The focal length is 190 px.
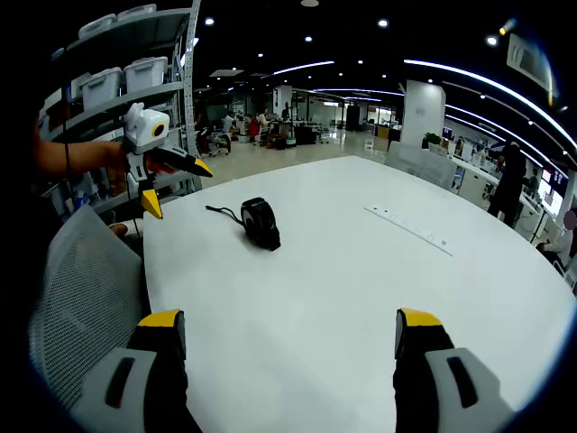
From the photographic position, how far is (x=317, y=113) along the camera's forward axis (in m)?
5.22

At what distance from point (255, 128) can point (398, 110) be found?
453.2 centimetres

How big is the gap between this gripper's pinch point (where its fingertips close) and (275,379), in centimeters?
13.8

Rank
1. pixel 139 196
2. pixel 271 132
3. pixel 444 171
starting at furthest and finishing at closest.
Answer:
pixel 271 132 → pixel 444 171 → pixel 139 196

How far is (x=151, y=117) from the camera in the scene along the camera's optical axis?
0.649ft

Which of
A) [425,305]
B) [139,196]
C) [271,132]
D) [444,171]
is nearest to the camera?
[139,196]

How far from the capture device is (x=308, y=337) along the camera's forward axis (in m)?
0.23

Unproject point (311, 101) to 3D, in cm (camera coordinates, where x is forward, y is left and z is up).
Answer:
(520.9, -56.6, 394.4)

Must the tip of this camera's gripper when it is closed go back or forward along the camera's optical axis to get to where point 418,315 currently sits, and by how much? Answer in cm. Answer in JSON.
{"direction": "back", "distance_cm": 3.7}

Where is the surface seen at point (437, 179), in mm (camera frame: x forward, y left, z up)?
(838, -819, 251)

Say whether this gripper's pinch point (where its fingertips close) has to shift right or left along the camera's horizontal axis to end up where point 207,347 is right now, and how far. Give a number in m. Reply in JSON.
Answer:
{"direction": "left", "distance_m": 0.121}

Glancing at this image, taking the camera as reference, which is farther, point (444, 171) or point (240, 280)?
point (444, 171)

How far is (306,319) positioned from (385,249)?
242mm

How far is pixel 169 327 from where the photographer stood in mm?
76

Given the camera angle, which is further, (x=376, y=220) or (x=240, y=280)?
(x=376, y=220)

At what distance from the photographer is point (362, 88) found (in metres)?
4.80

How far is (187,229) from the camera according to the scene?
43.2 cm

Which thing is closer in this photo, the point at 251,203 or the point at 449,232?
the point at 251,203

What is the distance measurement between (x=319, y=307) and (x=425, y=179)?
1.02 meters

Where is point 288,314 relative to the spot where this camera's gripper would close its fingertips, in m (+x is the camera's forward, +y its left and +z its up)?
(0.134, 0.011, -0.072)

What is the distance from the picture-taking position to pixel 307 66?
13.750 feet

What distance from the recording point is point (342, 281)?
1.026ft

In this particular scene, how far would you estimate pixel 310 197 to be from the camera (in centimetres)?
59.4

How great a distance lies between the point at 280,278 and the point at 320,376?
0.18 m

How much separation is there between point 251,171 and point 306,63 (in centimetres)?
406.7

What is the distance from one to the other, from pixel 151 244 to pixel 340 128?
6032mm

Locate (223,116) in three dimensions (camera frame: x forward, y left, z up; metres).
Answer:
(4.721, 2.094, 3.173)
